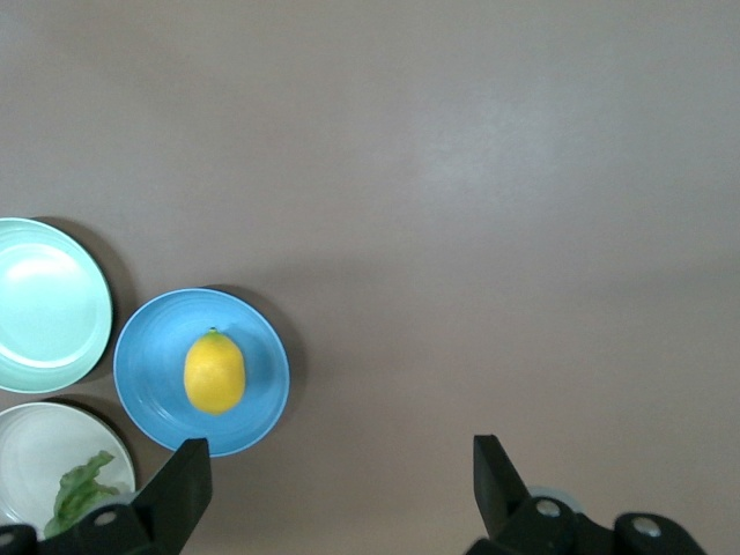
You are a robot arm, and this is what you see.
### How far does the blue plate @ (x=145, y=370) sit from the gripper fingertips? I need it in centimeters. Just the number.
42.2

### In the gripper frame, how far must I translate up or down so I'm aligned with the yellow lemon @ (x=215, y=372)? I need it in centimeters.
down: 6.9

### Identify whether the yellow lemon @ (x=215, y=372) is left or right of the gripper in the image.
left

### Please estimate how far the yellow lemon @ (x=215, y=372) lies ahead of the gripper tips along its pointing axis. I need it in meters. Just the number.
0.286

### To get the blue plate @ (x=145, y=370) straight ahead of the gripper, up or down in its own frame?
down

